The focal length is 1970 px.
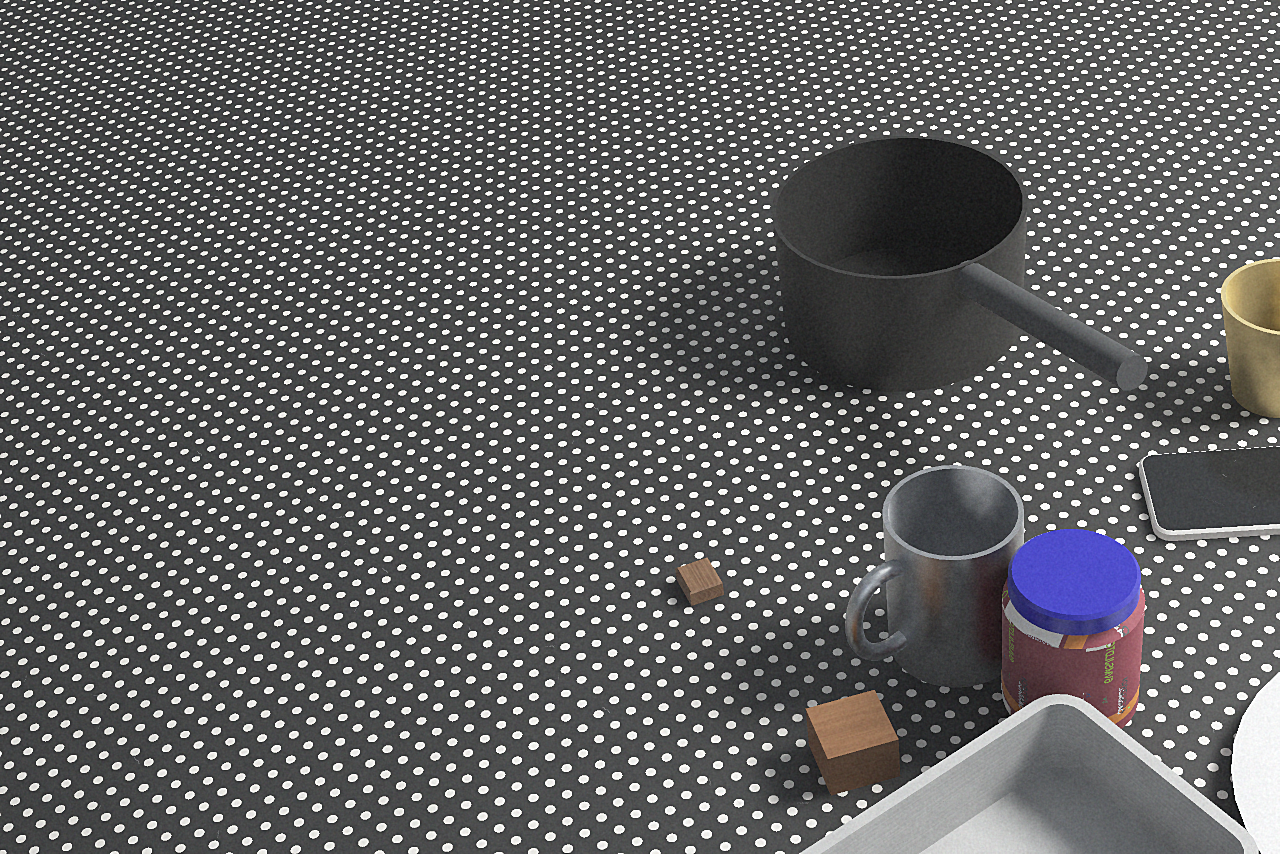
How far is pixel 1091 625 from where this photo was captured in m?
1.01

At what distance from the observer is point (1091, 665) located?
3.362 feet

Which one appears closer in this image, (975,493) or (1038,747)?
(1038,747)

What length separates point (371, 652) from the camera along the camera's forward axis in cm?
118.7

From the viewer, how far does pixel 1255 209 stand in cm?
142.9

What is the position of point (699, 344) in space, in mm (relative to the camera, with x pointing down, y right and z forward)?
(-58, 42, 1382)

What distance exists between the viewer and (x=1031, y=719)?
3.355 feet

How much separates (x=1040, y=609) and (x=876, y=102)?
687 mm

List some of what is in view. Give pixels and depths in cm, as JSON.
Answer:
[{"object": "block", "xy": [853, 742], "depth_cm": 105.1}, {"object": "pot", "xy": [913, 232], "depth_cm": 142.7}]

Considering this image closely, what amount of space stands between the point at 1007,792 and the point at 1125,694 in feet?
0.27

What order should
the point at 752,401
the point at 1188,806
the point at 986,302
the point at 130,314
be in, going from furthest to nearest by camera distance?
the point at 130,314 > the point at 752,401 > the point at 986,302 > the point at 1188,806

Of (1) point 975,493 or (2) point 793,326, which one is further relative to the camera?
(2) point 793,326

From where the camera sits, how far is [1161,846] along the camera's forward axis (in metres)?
1.01

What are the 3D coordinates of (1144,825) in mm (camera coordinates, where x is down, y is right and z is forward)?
(206, 260, 1017)

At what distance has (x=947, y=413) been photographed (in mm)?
1294

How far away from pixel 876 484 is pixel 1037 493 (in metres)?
0.10

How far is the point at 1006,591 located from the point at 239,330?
25.92 inches

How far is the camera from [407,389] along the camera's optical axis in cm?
138.1
